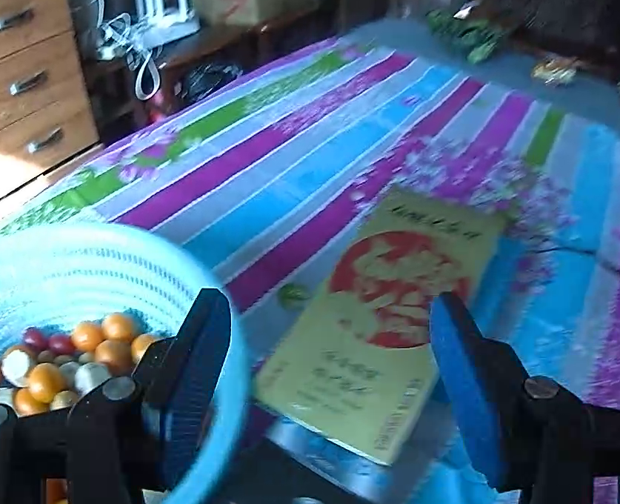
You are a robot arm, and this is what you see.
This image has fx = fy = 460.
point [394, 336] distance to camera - 34.5 cm.
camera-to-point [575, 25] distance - 139.6 cm.
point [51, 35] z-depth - 97.1 cm.
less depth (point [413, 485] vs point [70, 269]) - Point [413, 485].
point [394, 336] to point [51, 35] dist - 116.3 cm.
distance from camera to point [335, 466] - 29.3 cm.
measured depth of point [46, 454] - 7.1 cm.
